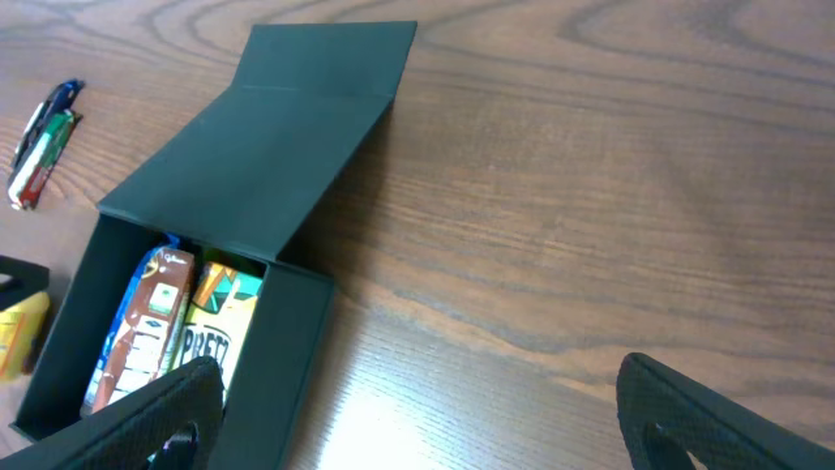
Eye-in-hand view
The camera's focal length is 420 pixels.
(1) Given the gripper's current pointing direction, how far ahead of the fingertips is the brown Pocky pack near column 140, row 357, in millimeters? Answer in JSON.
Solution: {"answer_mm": 169}
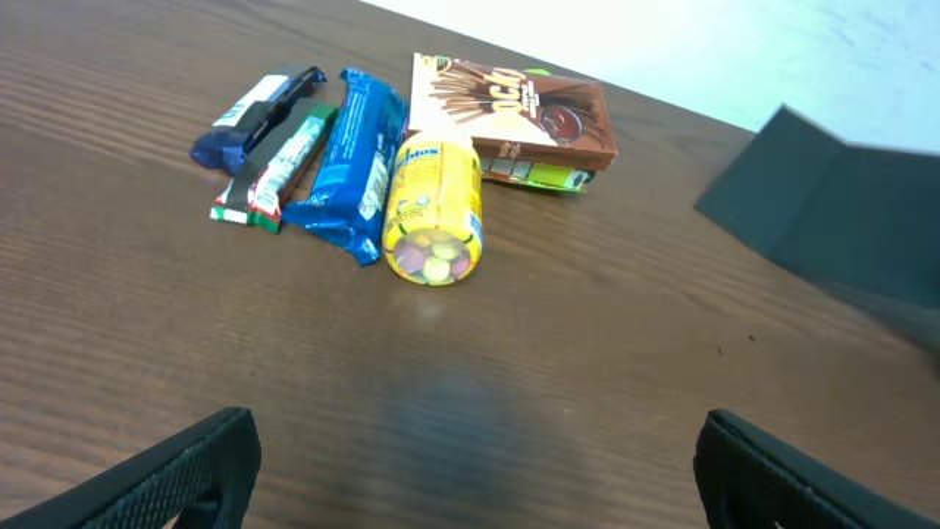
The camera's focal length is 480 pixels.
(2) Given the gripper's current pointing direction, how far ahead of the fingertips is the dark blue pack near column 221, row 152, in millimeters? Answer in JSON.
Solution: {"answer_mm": 219}
